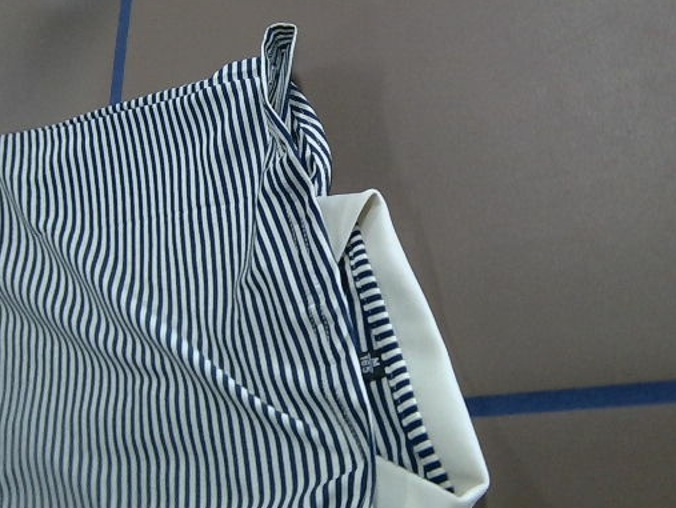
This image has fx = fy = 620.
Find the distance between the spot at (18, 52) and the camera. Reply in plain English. It's about 0.495 metres away.
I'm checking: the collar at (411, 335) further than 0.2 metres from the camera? Yep.
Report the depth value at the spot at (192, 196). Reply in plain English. It's 0.381 metres away.
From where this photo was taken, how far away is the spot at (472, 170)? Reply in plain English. Roughly 0.336 metres from the viewpoint.
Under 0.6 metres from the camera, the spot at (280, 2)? Yep.
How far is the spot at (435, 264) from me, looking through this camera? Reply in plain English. The depth is 0.327 metres.
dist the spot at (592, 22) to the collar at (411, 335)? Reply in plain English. I get 0.202 metres.
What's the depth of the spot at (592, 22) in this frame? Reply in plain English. Its depth is about 0.339 metres.
